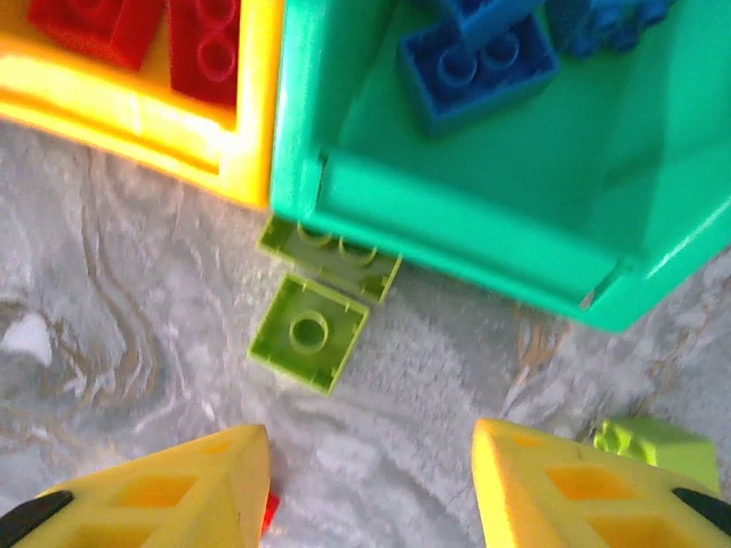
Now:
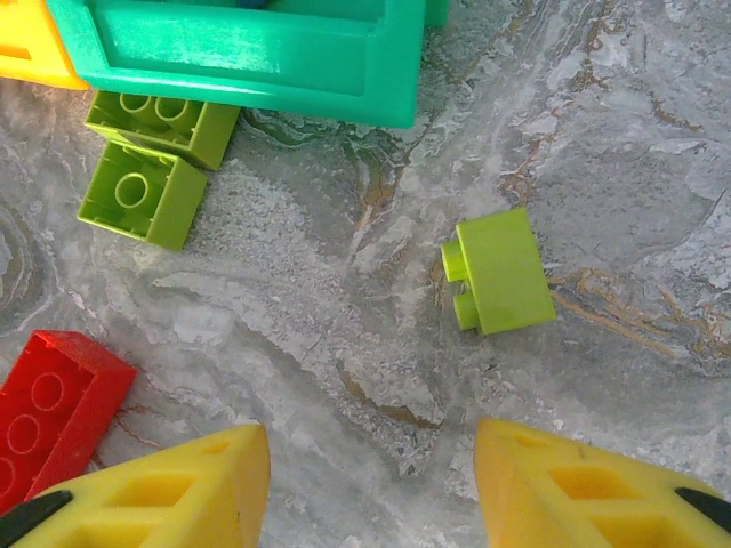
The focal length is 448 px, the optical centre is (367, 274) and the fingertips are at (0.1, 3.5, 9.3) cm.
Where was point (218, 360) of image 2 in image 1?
[362, 492]
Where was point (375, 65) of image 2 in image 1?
[614, 295]
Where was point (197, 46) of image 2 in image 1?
[425, 219]
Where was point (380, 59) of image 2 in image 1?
[624, 294]
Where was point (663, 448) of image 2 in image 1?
out of view
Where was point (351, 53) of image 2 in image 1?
[591, 273]
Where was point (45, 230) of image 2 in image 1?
[168, 325]
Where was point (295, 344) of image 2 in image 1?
[441, 487]
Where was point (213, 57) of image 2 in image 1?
[436, 229]
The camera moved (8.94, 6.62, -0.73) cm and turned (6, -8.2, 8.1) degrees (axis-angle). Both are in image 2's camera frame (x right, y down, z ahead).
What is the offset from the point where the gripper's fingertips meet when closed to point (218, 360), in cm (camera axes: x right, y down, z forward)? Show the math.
Same point in image 1: (362, 492)
Lens distortion: small
With the camera's turn undone = (362, 492) rotated by (-6, 8.2, -8.1) degrees = (465, 551)
Parallax in x = 465 − 218 = 247 px
Pixels from centre = 465 − 367 = 98 px
Depth = (focal length × move right − pixels from centre × move ahead) ÷ parallax = (448 × 8.94 − 98 × (-0.73)) ÷ 247 = (4005.12 − (-71.54)) ÷ 247 = 4076.66 ÷ 247 = 16.5 cm
Right of the camera = (x − centre x) × depth ÷ focal length = (218 − 367) × 16.5 ÷ 448 = -5.5 cm
Down from the camera = (y − centre y) × depth ÷ focal length = (360 − 274) × 16.5 ÷ 448 = 3.2 cm
Offset = (right, down, depth) − fingertips = (-5.5, 3.2, 16.5) − (0.1, 3.5, 9.3) = (-5.6, -0.3, 7.2) cm
Between the fingers? no
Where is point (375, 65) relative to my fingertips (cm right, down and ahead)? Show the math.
Same point in image 1: (614, 295)
Lens distortion: small
With the camera's turn undone = (614, 295) rotated by (-6, 8.2, -8.1) degrees = (711, 303)
Parallax in x = 711 − 375 = 336 px
Pixels from centre = 711 − 367 = 344 px
Depth = (focal length × move right − pixels from centre × move ahead) ÷ parallax = (448 × 8.94 − 344 × (-0.73)) ÷ 336 = (4005.12 − (-251.12)) ÷ 336 = 4256.24 ÷ 336 = 12.7 cm
Right of the camera = (x − centre x) × depth ÷ focal length = (375 − 367) × 12.7 ÷ 448 = 0.2 cm
Down from the camera = (y − centre y) × depth ÷ focal length = (65 − 274) × 12.7 ÷ 448 = -5.9 cm
Offset = (right, down, depth) − fingertips = (0.2, -5.9, 12.7) − (0.1, 3.5, 9.3) = (0.1, -9.4, 3.4) cm
Between the fingers? no
